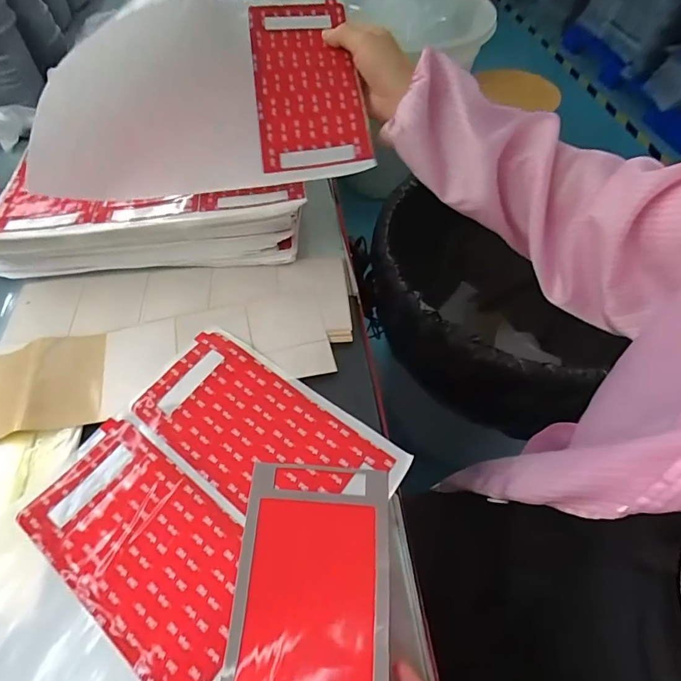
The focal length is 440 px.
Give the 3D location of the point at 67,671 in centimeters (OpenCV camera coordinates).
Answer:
(-16.9, 20.3, 26.7)

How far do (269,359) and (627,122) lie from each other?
8.520ft

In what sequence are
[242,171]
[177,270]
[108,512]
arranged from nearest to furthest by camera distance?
[108,512] < [177,270] < [242,171]

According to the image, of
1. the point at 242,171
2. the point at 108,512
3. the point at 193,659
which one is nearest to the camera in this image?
the point at 193,659

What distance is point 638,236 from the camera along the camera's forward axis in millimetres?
352

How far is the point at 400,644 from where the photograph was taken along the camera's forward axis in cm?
27.8

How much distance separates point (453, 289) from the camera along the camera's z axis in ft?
3.892

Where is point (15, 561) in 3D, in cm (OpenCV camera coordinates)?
(-22.7, 15.3, 29.4)

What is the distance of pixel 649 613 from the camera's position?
0.425 metres

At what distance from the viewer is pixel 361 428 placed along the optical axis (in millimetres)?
356

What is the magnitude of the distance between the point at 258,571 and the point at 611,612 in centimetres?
34.9

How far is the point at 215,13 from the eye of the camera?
0.442 meters

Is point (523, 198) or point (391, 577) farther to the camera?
point (523, 198)

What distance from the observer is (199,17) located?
43.2cm

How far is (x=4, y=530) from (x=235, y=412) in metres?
0.182

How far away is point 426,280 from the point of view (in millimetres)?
1191

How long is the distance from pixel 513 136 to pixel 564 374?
1.142ft

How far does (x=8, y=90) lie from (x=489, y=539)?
2.962 ft

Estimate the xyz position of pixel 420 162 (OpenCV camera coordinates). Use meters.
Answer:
(0.071, -0.163, 0.398)

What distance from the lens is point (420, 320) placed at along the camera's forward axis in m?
0.662

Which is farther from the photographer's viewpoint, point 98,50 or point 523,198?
point 523,198

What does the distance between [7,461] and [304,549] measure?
24.1cm
